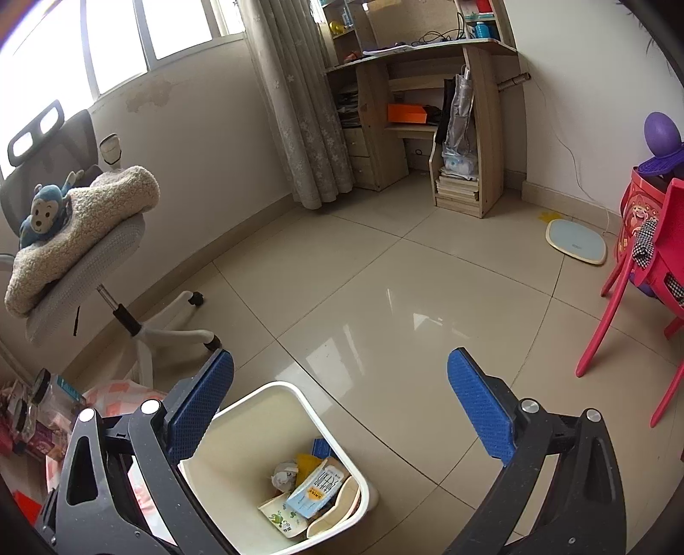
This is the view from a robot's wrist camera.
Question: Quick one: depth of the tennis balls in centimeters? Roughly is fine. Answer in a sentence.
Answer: The camera can't see the tennis balls from here.

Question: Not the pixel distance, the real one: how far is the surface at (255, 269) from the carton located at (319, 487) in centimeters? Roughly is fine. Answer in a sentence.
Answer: The actual distance between the surface at (255, 269) and the carton located at (319, 487) is close to 90 centimeters.

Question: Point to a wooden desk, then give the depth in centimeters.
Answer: (428, 120), 104 centimeters

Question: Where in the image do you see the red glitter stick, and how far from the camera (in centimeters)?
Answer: I can't spot any red glitter stick.

